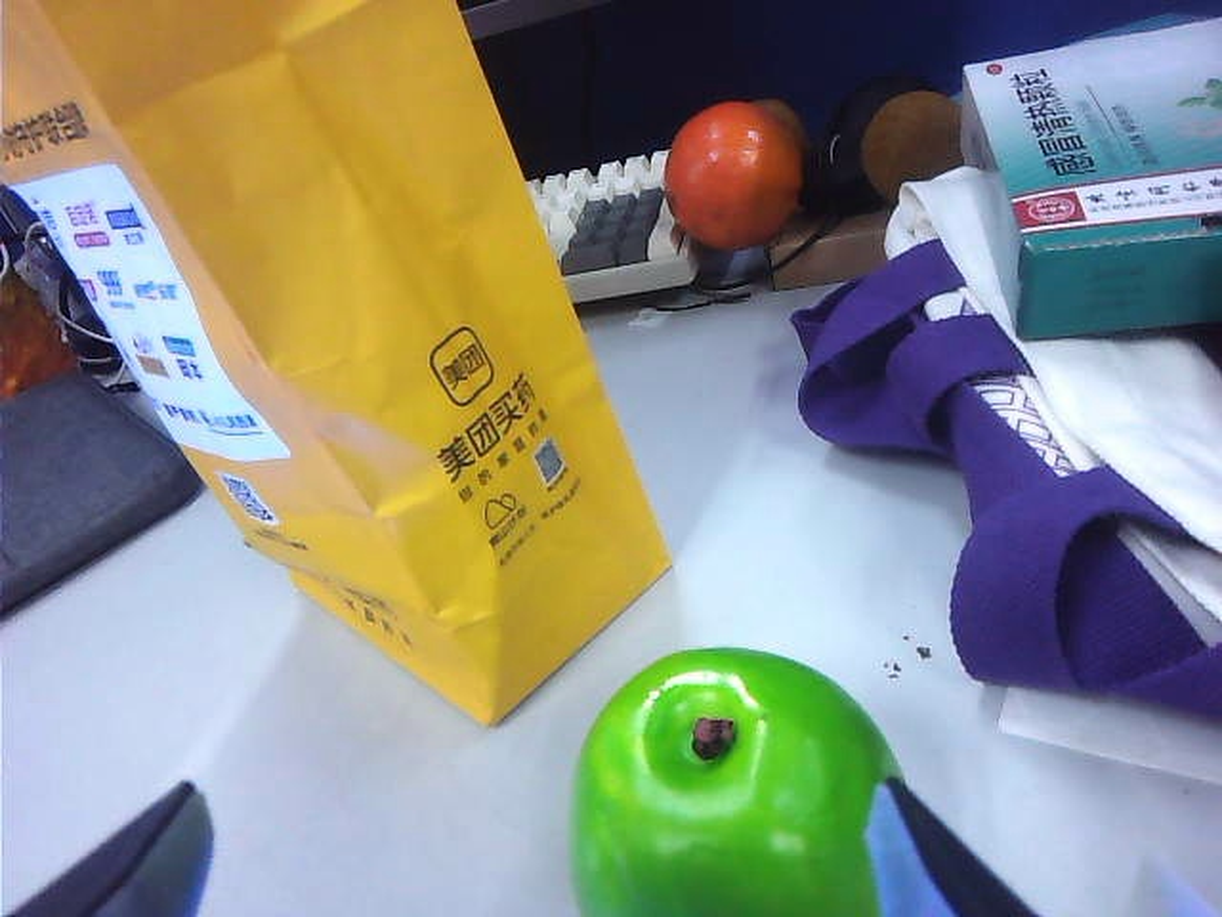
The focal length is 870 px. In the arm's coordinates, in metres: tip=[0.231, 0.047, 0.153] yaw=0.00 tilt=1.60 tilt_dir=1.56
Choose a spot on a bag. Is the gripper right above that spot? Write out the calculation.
Bag: at (277, 190)
Going straight down, the gripper lands: below the image
Gap right in the image: about -0.063 m
Gap up in the image: about 0.144 m
Image right, in the arm's axes = (cos(yaw), sin(yaw)) = (cos(0.00), sin(0.00)) = (1.000, 0.000)
Image up, in the arm's axes = (-sin(yaw), cos(yaw)) = (0.000, 1.000)
Move = gap right * image right + gap up * image up = -0.063 * (1.000, 0.000) + 0.144 * (0.000, 1.000) = (-0.063, 0.144) m
New position = tip + move = (0.231, 0.047) + (-0.063, 0.144) = (0.168, 0.191) m
Length of the move = sqrt((-0.063)^2 + 0.144^2) = 0.157 m
Lined up (within 0.02 m)? 0.157 >= 0.02, so no
